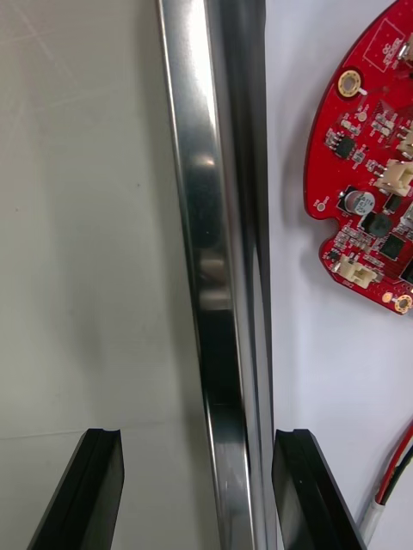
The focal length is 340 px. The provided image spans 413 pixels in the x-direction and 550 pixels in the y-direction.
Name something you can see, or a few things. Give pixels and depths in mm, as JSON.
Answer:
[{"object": "tabletop", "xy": [77, 215], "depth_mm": 109}, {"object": "tray", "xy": [201, 257], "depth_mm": 82}]

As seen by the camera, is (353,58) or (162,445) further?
(162,445)

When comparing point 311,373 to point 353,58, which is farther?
point 311,373

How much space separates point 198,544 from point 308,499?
100 mm

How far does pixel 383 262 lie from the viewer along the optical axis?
103 mm

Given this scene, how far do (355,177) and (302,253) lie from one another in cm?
2.9

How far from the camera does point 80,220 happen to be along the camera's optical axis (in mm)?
109

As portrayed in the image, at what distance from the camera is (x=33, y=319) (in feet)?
0.388

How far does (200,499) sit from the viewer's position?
140 mm

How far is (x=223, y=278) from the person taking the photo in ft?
0.273

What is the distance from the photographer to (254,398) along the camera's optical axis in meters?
0.106

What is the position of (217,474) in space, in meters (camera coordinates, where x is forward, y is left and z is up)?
(0.099, -0.005, -0.059)

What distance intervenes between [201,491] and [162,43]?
0.507 feet

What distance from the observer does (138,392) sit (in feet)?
0.414

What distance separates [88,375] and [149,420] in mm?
29

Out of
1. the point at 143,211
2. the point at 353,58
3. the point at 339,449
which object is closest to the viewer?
the point at 353,58

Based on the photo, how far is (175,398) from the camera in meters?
0.127

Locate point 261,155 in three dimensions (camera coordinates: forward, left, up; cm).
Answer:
(10.0, -1.9, 3.5)
